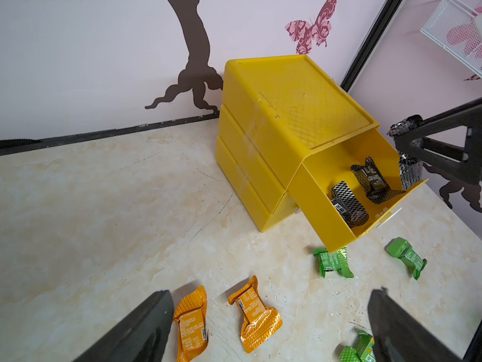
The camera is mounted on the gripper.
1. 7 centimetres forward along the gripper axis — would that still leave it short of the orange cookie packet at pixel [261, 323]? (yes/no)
yes
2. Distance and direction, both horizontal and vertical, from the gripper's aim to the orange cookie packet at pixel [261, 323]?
left by 0.5 centimetres, down by 25.4 centimetres
